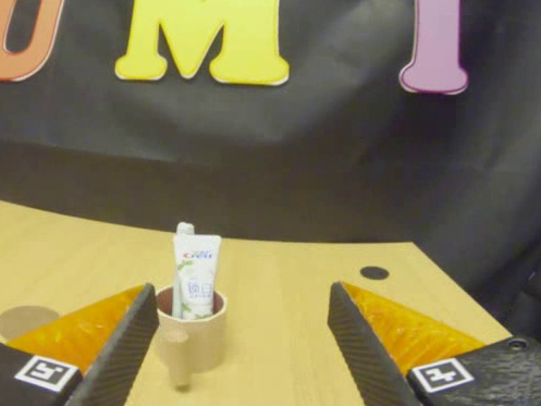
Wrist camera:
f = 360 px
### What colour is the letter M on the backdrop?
The letter M is yellow.

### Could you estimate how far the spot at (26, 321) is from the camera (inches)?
Maybe 13.2 inches.

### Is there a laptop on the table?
No, there is no laptop on the table.

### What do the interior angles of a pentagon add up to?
The interior angles of a pentagon add up to 540 degrees.

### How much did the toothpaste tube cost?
I can't tell from the photo what the toothpaste tube cost.

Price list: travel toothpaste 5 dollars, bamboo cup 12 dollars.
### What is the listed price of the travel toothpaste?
The travel toothpaste is listed at 5 dollars.

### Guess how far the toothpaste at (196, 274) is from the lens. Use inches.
The depth is 12.6 inches.

